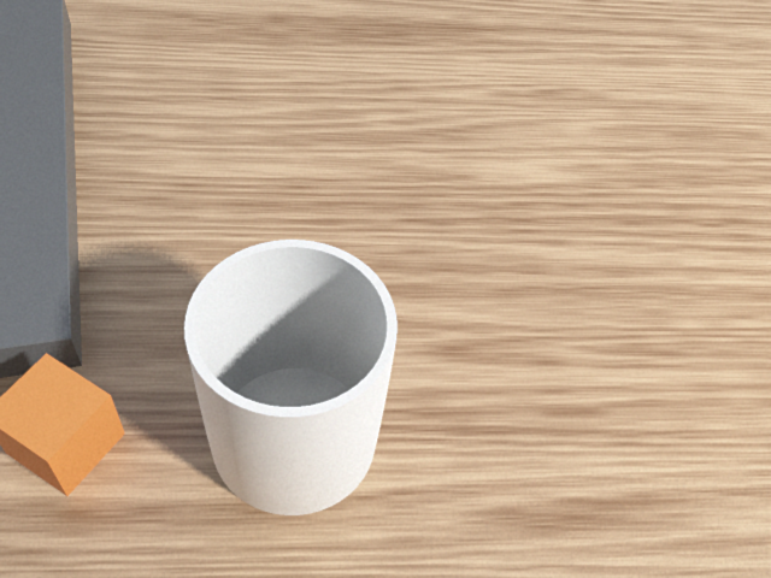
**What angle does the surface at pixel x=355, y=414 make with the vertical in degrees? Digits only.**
0

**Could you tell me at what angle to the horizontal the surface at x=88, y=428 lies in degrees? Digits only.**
89

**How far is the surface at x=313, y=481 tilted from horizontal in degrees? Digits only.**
89

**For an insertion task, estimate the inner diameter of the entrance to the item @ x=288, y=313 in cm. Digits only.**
5.3

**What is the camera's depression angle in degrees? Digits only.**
54

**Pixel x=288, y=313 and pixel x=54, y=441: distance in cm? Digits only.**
8.0

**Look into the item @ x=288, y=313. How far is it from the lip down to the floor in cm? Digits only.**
6.8

